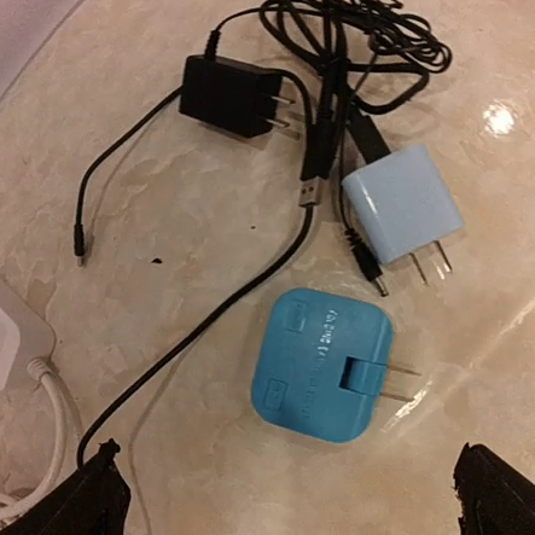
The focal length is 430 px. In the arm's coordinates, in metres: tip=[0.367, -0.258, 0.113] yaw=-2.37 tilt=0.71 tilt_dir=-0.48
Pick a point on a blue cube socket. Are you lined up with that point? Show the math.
Blue cube socket: at (321, 370)
Spot straight below the gripper: (341, 419)
Error right in the picture ≈ -0.009 m
Error up in the picture ≈ 0.023 m
Picture right, in the arm's axes = (cos(yaw), sin(yaw)) = (cos(-2.37), sin(-2.37)) = (-0.717, -0.697)
Picture up, in the arm's axes = (-sin(yaw), cos(yaw)) = (0.697, -0.717)
Move = error right * picture right + error up * picture up = -0.009 * (-0.717, -0.697) + 0.023 * (0.697, -0.717) = (0.022, -0.010) m
Goal = tip + move = (0.367, -0.258) + (0.022, -0.010) = (0.389, -0.268) m
Distance to move = sqrt(0.022^2 + (-0.010)^2) = 0.024 m
Lined up (within 0.02 m)? 0.024 >= 0.02, so no
